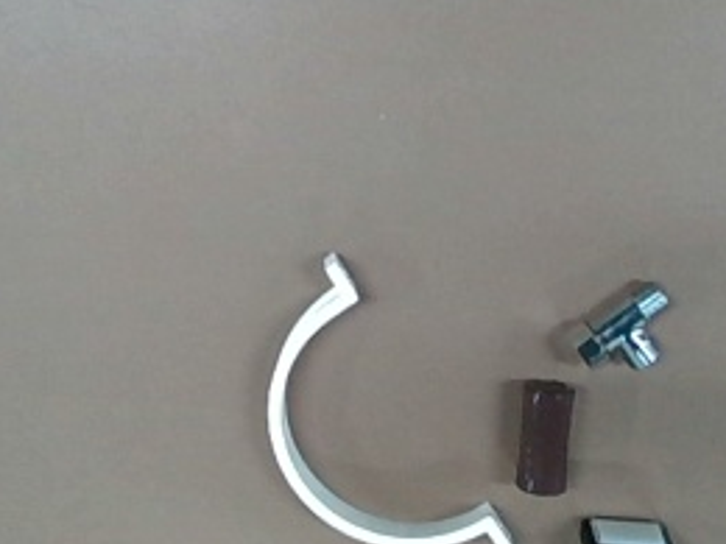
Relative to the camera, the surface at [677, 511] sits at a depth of 25in.
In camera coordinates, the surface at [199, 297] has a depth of 25in.
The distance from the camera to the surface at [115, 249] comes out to 25in.
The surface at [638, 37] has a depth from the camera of 23in.
